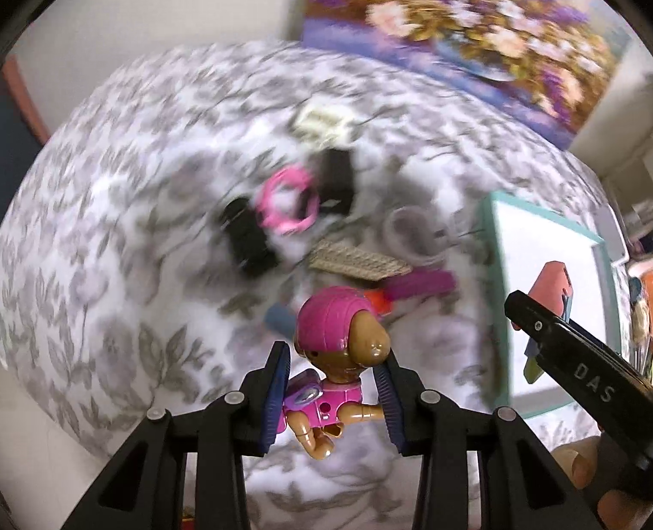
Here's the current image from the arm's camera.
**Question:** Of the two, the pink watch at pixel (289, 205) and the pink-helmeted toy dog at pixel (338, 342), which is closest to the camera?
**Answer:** The pink-helmeted toy dog.

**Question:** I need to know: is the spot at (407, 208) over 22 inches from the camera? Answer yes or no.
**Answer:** No.

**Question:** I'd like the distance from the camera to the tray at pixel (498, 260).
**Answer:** 8.3 inches.

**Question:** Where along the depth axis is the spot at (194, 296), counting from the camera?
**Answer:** 7.7 inches.

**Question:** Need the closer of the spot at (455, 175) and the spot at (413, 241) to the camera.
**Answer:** The spot at (413, 241).

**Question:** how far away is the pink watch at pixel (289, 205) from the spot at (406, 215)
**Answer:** 4.3 inches.

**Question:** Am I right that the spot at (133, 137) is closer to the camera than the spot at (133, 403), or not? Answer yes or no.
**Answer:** No.

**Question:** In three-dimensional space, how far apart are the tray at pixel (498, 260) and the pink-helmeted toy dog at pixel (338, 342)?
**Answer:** 7.8 inches.

